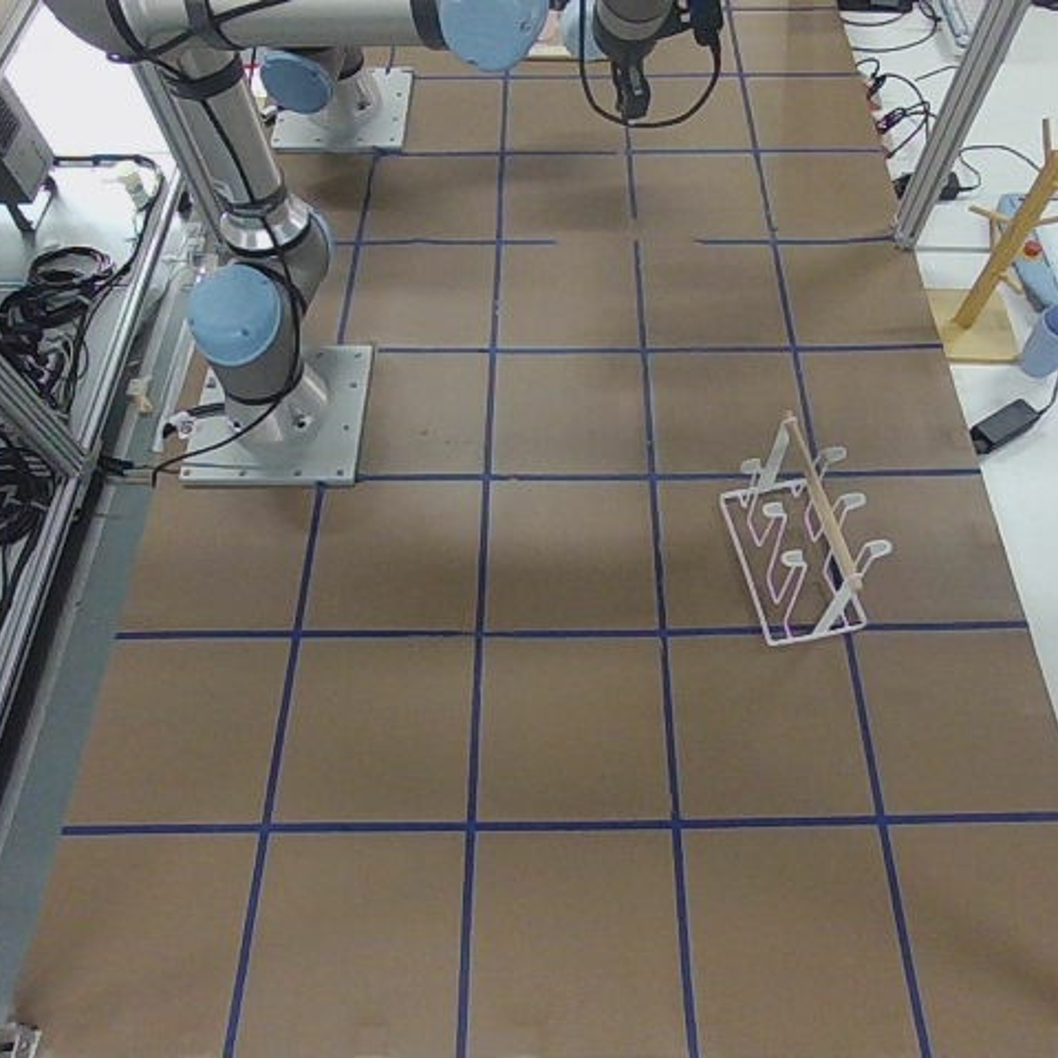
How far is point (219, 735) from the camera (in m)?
1.00
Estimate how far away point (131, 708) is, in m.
1.02
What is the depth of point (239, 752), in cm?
98.9
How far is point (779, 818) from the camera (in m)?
0.95
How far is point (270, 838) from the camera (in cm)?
94.2
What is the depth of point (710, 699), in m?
1.02
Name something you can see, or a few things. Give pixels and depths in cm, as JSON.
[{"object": "black power adapter", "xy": [986, 433], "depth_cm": 128.4}, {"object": "blue cup on desk", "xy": [1054, 338], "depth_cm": 128.9}, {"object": "white wire cup rack", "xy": [787, 527], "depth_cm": 113.9}, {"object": "wooden mug tree stand", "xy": [975, 320], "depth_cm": 139.4}, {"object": "silver aluminium frame post", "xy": [990, 45], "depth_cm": 110.3}]
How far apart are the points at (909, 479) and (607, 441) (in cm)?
43.9
